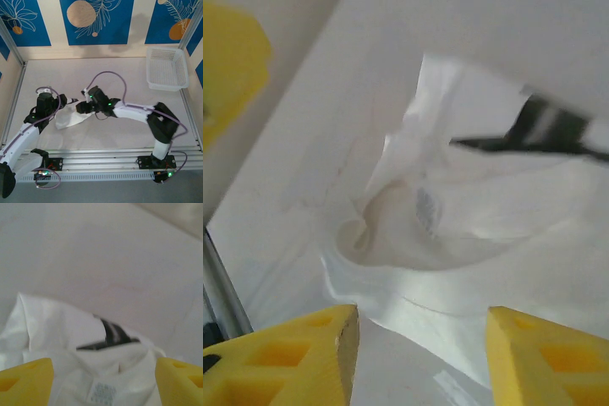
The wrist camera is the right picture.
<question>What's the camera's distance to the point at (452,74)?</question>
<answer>29.6 centimeters</answer>
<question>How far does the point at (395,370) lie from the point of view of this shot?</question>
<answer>24.2 centimeters</answer>
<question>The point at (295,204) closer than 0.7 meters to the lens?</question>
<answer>yes</answer>
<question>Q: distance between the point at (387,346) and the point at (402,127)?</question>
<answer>19.0 centimeters</answer>
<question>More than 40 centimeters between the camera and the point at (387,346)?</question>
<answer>no</answer>
